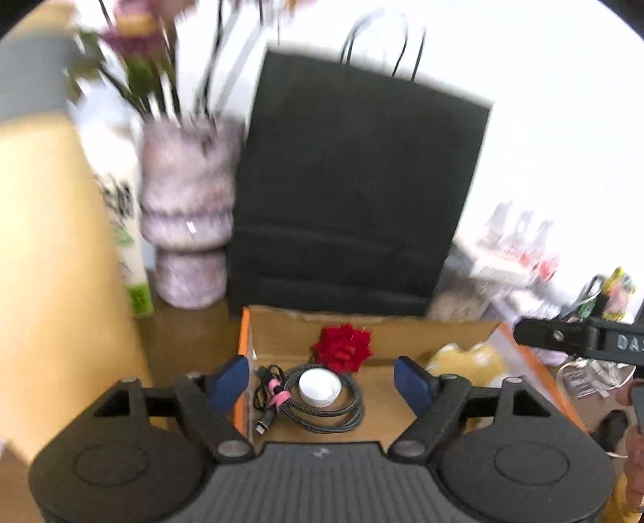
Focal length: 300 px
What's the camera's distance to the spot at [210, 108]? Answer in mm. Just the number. 241
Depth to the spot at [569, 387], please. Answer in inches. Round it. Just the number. 14
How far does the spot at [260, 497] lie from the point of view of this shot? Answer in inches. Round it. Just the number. 2
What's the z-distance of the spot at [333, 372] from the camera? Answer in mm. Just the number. 300
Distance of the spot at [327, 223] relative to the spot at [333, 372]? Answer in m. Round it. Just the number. 0.16
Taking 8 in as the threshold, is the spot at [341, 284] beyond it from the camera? yes
